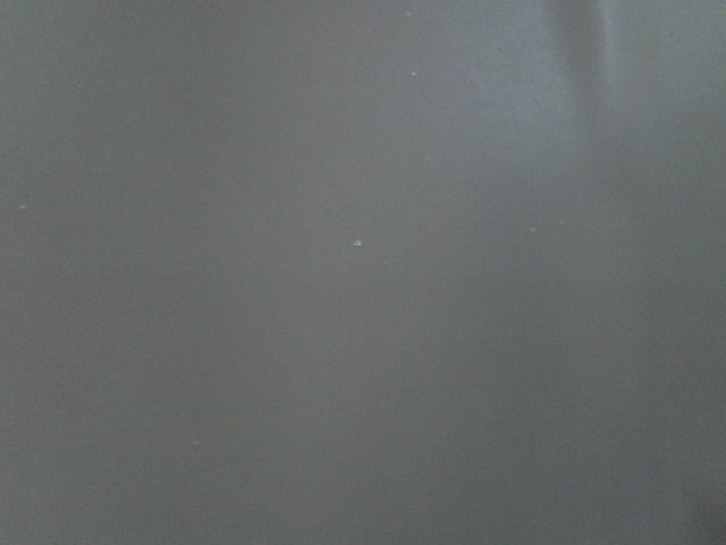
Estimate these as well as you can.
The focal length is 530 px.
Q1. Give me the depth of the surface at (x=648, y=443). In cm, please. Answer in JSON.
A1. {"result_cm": 39.5}

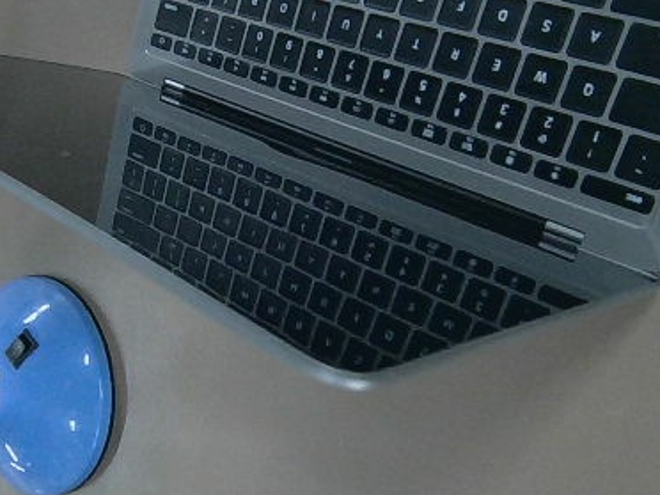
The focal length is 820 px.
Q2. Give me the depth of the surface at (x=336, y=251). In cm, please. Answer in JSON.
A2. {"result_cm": 21.3}

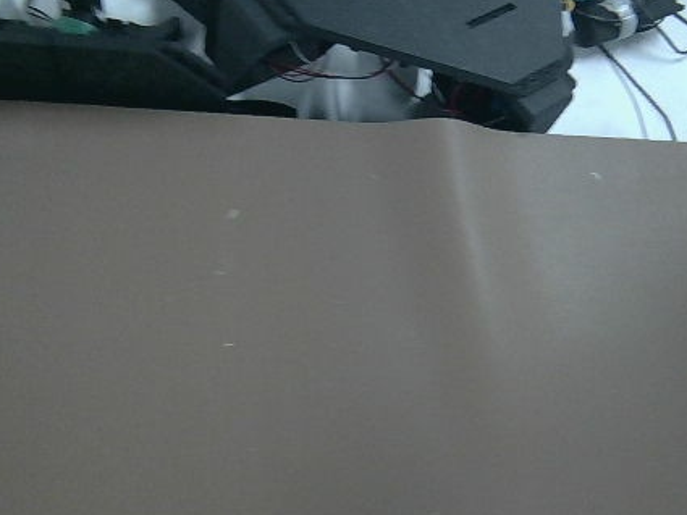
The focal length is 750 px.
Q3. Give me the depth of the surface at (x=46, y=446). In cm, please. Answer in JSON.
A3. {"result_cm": 40.3}

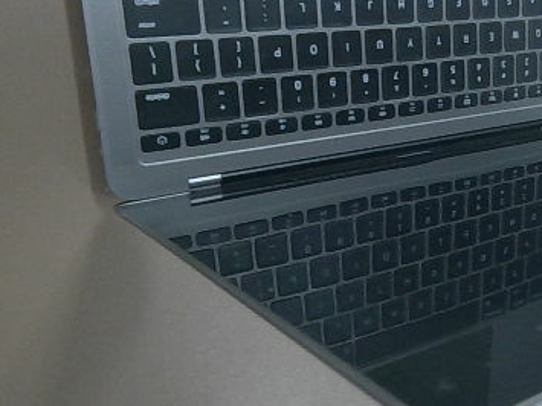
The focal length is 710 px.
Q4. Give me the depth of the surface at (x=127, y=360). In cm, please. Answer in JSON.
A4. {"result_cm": 31.8}

